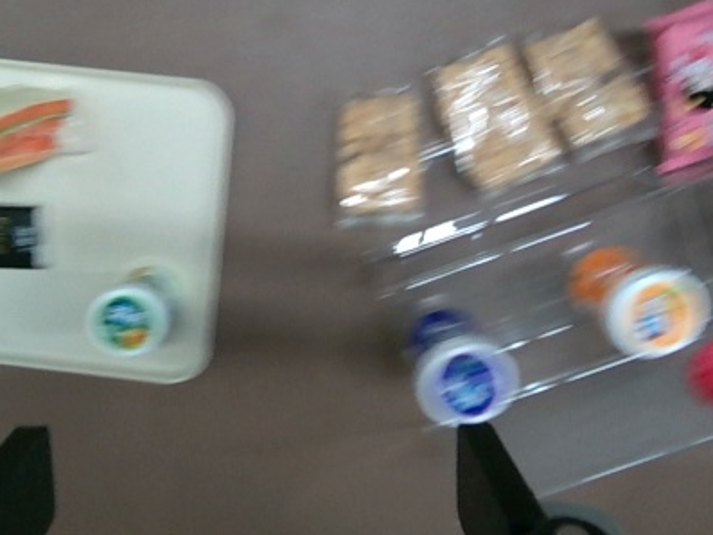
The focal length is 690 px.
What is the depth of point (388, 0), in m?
0.57
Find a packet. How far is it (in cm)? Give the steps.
Pixel: (694, 40)
Endpoints: (689, 8), (701, 160)
Span in pixels = √((701 - 689)² + (160 - 8)²) = 152 px
True span ≈ 11.6 cm
Depth = focal length · true span / span in pixels = 690 · 11.6 / 152 = 52.7 cm
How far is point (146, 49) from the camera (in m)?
0.58
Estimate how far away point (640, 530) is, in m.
0.63
